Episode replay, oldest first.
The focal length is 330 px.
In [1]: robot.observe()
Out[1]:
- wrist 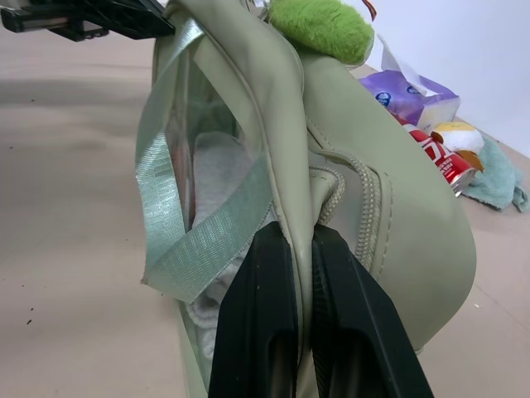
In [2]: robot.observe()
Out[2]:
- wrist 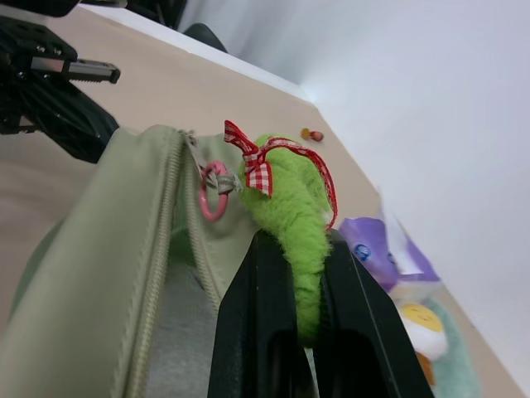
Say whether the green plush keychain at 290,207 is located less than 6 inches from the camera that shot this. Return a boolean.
True
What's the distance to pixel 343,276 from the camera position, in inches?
2.6
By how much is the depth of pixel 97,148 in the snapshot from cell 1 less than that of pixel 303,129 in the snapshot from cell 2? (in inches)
16.4
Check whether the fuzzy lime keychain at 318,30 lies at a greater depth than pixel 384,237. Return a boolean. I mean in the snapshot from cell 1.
True
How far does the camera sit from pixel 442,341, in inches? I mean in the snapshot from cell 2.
13.8
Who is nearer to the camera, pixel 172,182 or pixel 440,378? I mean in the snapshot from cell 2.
pixel 172,182
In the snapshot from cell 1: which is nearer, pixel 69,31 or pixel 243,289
pixel 243,289
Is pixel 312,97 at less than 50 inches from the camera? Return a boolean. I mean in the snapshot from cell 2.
True
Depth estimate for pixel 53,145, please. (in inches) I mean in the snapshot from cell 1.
12.1
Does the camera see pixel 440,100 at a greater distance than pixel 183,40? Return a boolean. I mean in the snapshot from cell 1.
True
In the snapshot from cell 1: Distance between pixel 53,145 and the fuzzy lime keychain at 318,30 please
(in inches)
10.9
